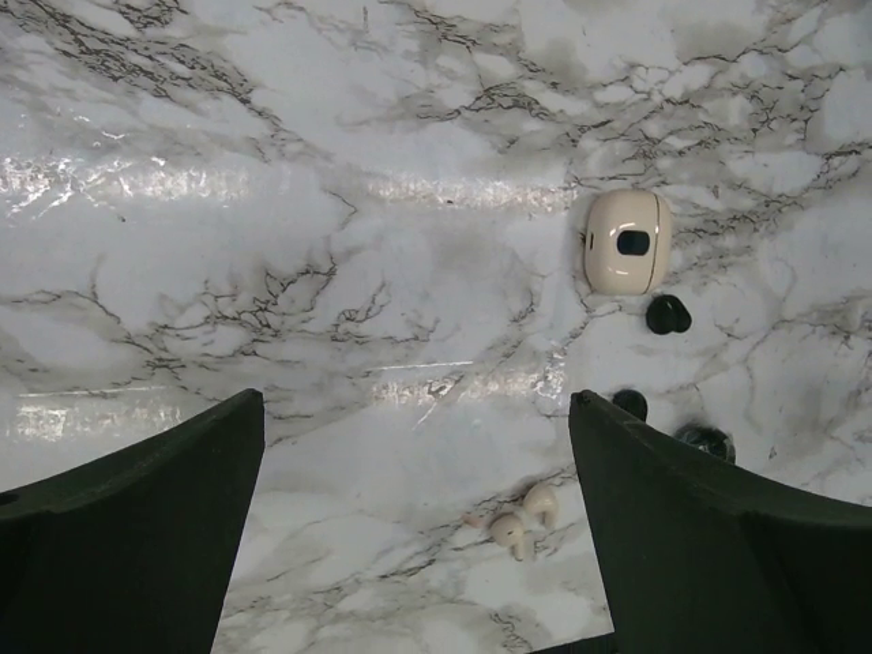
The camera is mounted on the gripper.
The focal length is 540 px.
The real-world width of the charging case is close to 4.3 cm.
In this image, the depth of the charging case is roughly 26.2 cm.
